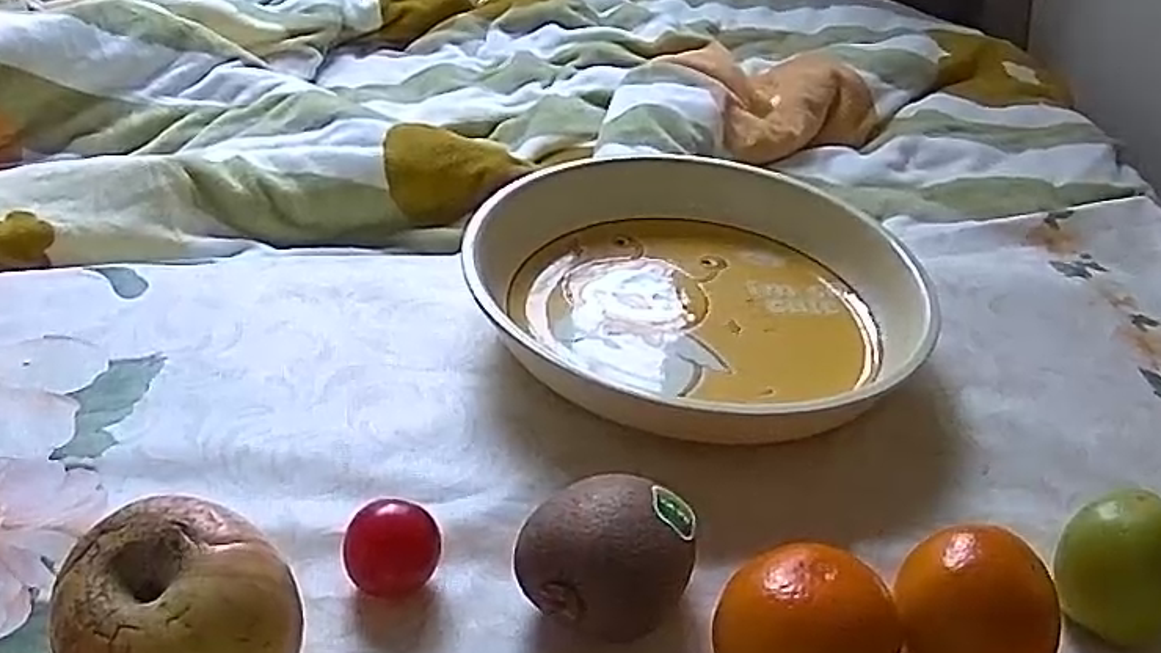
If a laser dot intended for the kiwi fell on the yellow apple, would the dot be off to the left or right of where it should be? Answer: left
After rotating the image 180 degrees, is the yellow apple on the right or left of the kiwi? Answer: right
